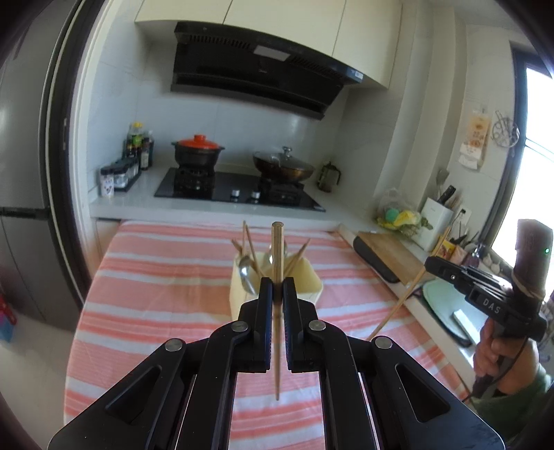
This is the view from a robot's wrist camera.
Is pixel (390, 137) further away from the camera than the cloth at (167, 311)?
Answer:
Yep
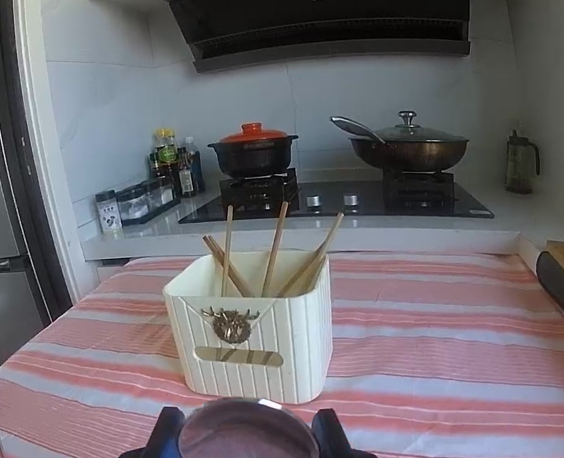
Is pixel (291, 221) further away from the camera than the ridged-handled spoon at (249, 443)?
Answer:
Yep
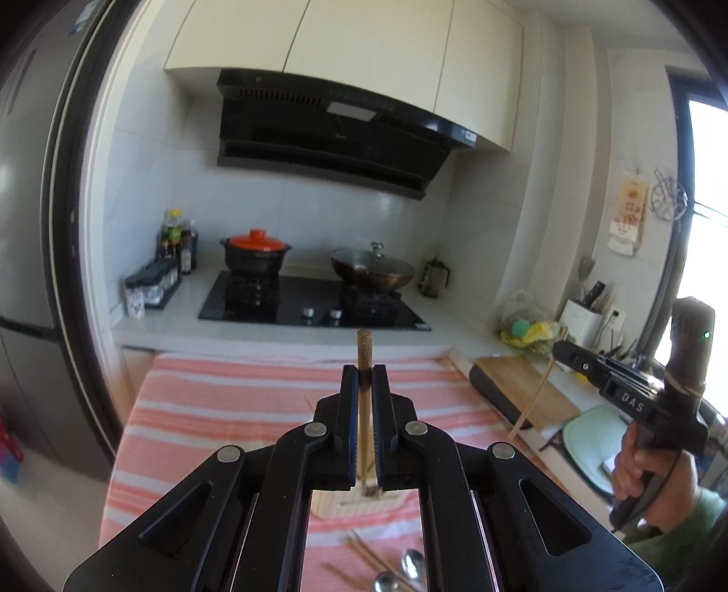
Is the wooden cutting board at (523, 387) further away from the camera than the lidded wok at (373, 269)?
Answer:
Nope
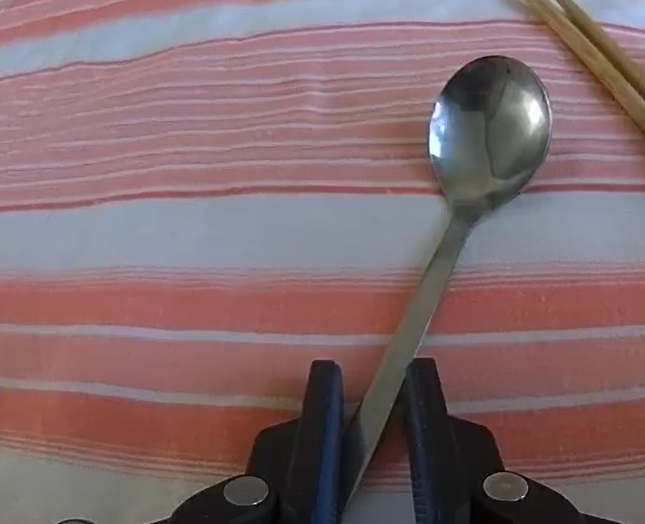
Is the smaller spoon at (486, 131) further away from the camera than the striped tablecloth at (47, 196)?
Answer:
Nope
